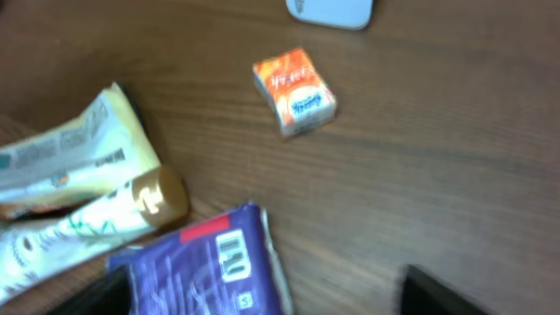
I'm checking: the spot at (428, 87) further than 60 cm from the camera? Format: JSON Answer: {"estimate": false}
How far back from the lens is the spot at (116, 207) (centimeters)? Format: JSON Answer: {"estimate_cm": 28.1}
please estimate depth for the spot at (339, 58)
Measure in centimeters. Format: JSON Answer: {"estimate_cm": 35.5}
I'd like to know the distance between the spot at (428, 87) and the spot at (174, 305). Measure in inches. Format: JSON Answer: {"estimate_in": 10.9}
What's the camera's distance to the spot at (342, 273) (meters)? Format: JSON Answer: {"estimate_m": 0.277}
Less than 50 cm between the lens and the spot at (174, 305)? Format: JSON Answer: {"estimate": true}
